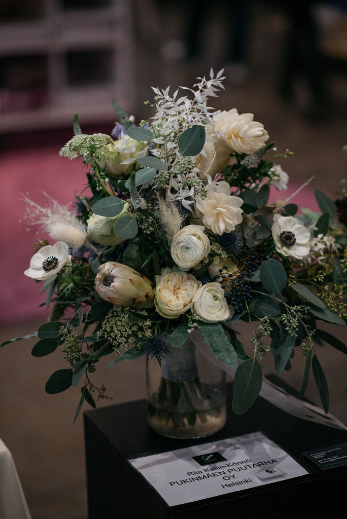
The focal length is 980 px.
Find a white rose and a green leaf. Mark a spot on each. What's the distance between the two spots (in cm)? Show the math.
White rose: at (240, 131), depth ~ 136.7 cm
Green leaf: at (320, 383), depth ~ 136.8 cm
Offset across the image ~ 36.8 cm
Depth offset = 136.8 - 136.7 = 0.1 cm
Distance = sqrt(offset across the image**2 + depth offset**2) = sqrt(36.8**2 + 0.1**2) = 36.8 cm
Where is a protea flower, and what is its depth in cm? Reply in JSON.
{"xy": [124, 286], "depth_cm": 129.9}
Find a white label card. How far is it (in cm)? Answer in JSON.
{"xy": [217, 468], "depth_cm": 139.2}
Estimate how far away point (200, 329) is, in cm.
132.2
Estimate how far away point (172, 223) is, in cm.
132.1
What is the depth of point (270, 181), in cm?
148.0
